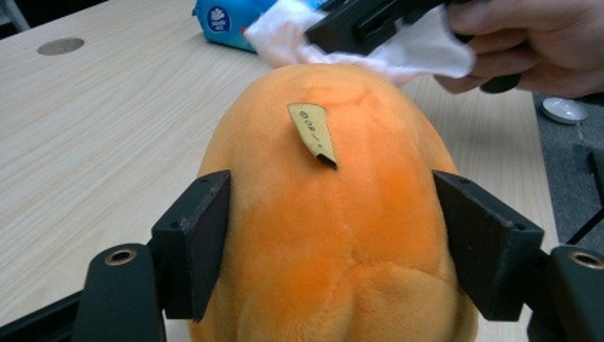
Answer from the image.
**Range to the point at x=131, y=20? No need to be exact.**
Around 43 cm.

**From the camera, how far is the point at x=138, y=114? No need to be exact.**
Depth: 27 cm.

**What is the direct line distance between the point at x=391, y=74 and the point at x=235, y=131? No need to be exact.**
Approximately 8 cm.

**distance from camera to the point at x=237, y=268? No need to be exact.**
The camera is 8 cm from the point at x=237, y=268.

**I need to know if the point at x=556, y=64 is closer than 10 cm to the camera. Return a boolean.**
false

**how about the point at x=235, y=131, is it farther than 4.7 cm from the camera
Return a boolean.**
true

